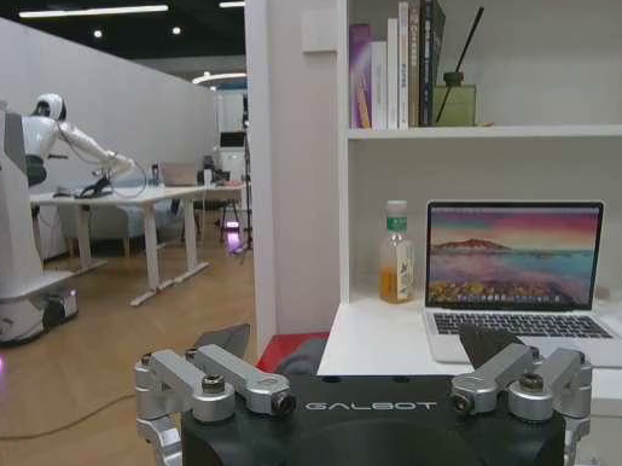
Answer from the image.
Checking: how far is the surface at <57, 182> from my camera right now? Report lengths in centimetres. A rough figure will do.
442 centimetres.

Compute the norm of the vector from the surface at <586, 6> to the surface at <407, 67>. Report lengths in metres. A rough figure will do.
0.46 metres.

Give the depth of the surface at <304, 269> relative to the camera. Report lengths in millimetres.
1216 millimetres.

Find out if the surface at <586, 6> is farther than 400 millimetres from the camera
Yes.

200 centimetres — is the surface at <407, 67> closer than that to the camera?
Yes.

